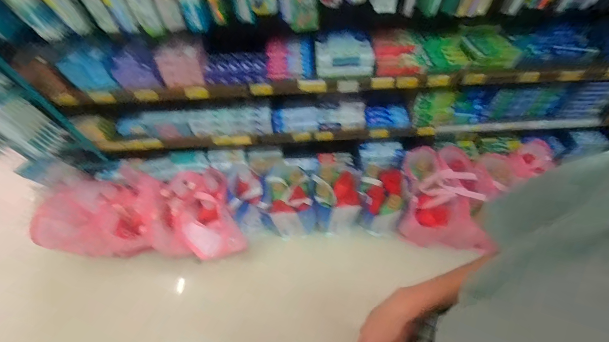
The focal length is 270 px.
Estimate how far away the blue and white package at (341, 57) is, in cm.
115.9
